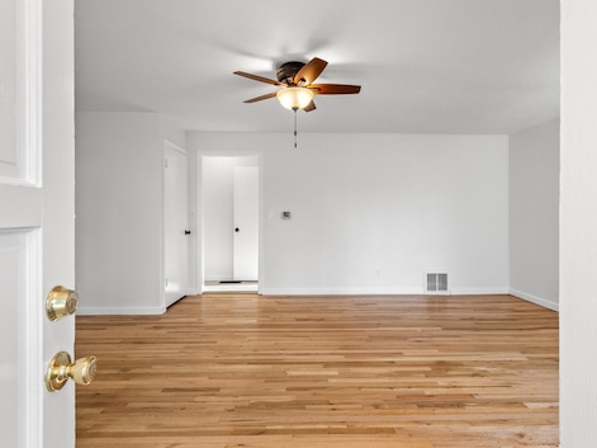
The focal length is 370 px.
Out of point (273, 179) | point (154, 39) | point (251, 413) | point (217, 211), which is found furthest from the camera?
point (217, 211)

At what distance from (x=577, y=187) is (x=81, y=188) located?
185 inches

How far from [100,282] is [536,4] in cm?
470

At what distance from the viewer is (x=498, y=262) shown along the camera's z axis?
18.0 ft

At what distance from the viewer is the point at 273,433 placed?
188 centimetres

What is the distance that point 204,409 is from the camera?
2.14m

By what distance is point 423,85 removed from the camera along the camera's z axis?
3.41 metres

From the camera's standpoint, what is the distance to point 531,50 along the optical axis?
2661 millimetres

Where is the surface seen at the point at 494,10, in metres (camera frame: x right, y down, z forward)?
(1.14, -1.24, 2.16)

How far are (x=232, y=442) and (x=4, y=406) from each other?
1.52 meters

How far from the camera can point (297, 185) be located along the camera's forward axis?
5.35 metres

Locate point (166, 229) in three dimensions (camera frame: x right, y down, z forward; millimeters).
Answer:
(-1593, 61, 4517)

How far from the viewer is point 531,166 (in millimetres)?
4928

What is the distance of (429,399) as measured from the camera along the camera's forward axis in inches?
88.8

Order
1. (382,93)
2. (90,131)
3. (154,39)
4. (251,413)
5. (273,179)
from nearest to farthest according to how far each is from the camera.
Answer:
(251,413)
(154,39)
(382,93)
(90,131)
(273,179)

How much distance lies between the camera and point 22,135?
557 millimetres

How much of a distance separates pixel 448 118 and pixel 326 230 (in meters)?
2.16

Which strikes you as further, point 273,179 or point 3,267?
point 273,179

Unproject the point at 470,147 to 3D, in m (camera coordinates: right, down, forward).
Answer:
(2.52, -1.11, 5.43)

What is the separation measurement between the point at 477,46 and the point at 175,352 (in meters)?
3.28

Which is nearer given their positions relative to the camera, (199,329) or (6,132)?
(6,132)

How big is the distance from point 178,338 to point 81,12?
2643 millimetres

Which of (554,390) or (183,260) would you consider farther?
(183,260)
